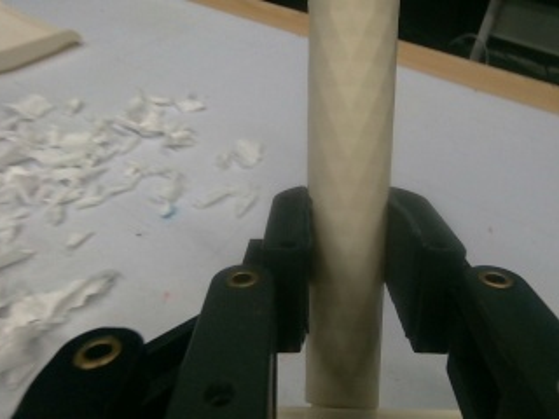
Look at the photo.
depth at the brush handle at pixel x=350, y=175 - 0.087 m
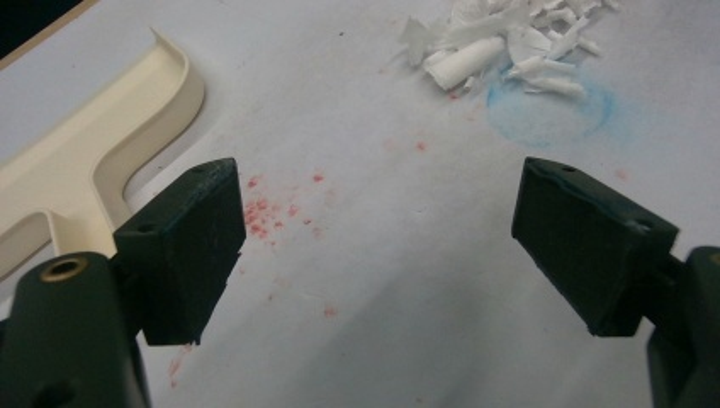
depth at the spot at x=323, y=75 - 0.192 m
